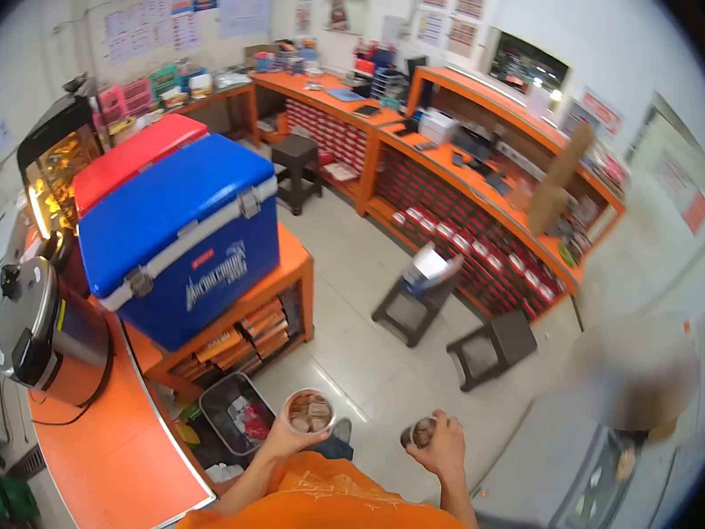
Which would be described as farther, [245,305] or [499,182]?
[499,182]

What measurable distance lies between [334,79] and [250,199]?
7.271ft

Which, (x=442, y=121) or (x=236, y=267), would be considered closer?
(x=236, y=267)

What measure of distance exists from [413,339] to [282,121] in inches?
99.25

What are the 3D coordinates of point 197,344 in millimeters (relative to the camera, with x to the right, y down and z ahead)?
(-504, 260, 754)

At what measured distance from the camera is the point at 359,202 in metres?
2.13

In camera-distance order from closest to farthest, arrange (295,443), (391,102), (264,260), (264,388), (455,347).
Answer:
(295,443), (264,260), (264,388), (455,347), (391,102)

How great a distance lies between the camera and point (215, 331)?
79.1cm

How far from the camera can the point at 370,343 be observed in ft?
5.38

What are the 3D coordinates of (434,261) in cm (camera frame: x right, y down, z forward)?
(41.3, -1.7, 131.7)

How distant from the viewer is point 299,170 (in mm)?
1931

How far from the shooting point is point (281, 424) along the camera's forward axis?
389 millimetres

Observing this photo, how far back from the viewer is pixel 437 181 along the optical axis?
69.18 inches

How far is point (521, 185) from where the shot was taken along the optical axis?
53.42 inches

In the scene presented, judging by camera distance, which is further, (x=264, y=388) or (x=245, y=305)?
(x=264, y=388)

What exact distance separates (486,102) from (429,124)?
0.42 m

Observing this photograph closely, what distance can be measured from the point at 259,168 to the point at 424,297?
3.339 feet

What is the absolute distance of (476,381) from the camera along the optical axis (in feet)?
4.44

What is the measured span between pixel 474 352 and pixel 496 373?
0.677 ft

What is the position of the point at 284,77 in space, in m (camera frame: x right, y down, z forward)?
(-0.657, -1.923, 2.216)

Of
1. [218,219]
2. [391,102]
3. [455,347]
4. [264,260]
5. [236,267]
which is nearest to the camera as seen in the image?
[218,219]

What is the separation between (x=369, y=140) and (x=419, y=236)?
743 millimetres

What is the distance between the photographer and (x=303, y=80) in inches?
87.13
